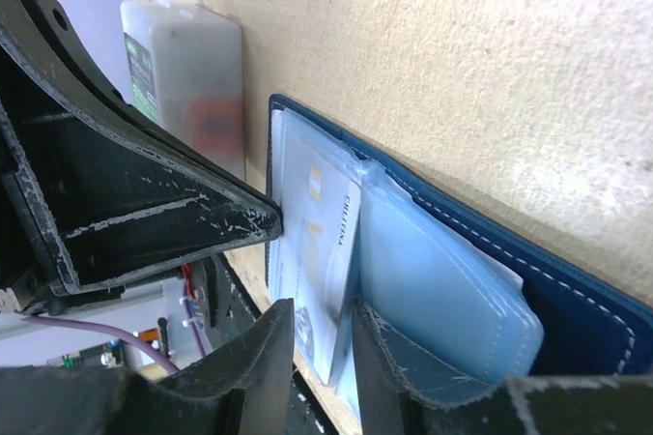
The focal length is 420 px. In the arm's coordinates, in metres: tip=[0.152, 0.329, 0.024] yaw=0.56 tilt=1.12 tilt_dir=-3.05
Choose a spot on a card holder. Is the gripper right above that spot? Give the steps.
Card holder: at (604, 331)
Where the gripper would land: (333, 308)
Error right in the picture ≈ 0.080 m
Error up in the picture ≈ 0.036 m (as if seen from straight overhead; perspective puts the point's pixel below the landing spot)
Picture right, in the arm's axes = (cos(yaw), sin(yaw)) = (cos(0.56), sin(0.56)) = (0.847, 0.531)
Picture up, in the arm's axes = (-sin(yaw), cos(yaw)) = (-0.531, 0.847)
Move = error right · picture right + error up · picture up = 0.080 · (0.847, 0.531) + 0.036 · (-0.531, 0.847) = (0.049, 0.073) m
Goal = tip + move = (0.152, 0.329) + (0.049, 0.073) = (0.201, 0.402) m
Length of the move = √(0.049² + 0.073²) = 0.088 m
Lined up (within 0.02 m)? 0.088 ≥ 0.02, so no
